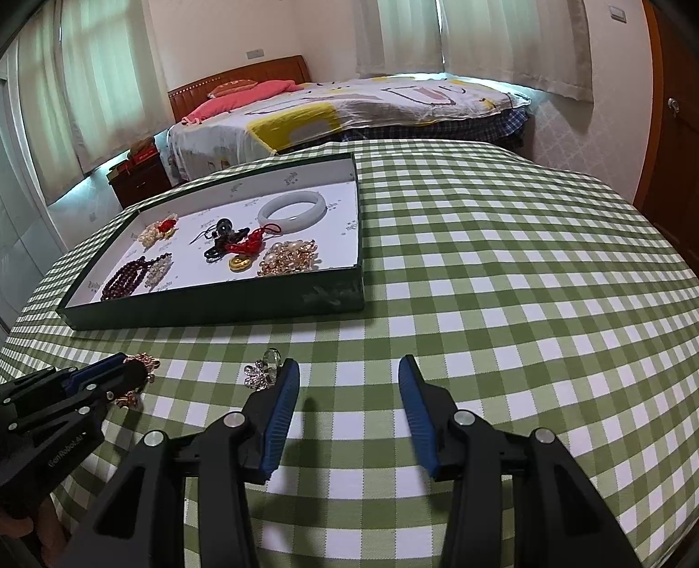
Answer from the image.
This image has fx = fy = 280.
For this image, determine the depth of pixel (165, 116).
Looks like 163.5 centimeters.
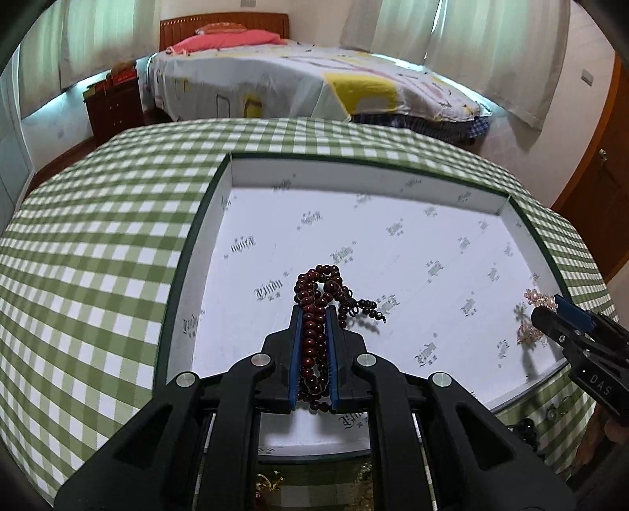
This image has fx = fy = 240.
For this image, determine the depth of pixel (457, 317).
Looks like 15.2 centimeters.
